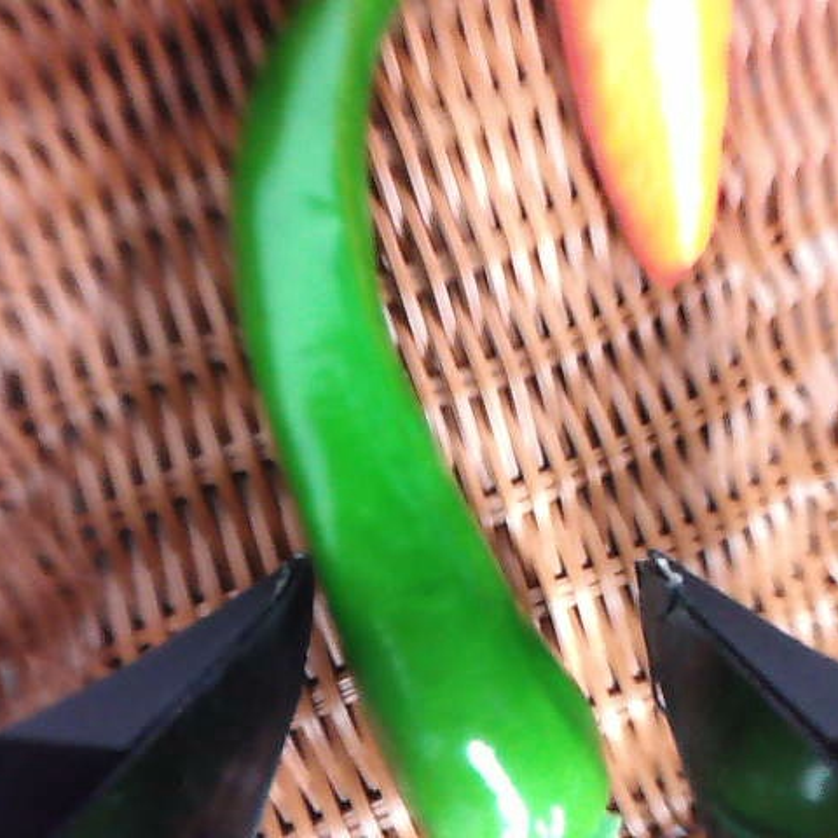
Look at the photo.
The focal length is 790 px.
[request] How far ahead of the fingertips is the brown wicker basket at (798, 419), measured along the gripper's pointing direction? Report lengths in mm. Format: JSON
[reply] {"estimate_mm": 30}
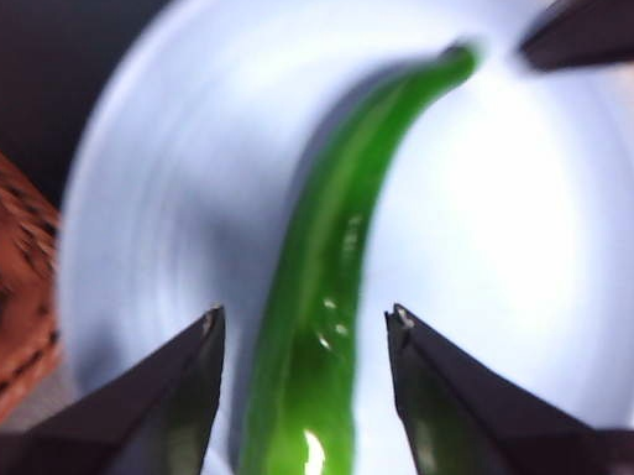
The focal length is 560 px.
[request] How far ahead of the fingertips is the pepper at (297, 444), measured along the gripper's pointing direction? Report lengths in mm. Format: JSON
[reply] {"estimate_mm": 34}
